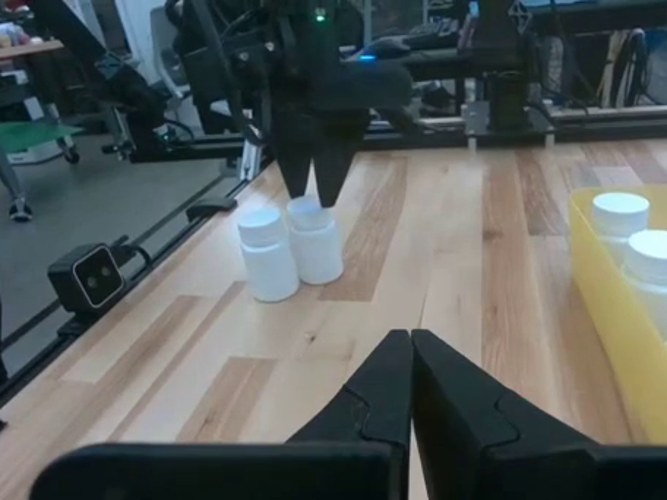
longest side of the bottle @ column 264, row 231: 3.0in
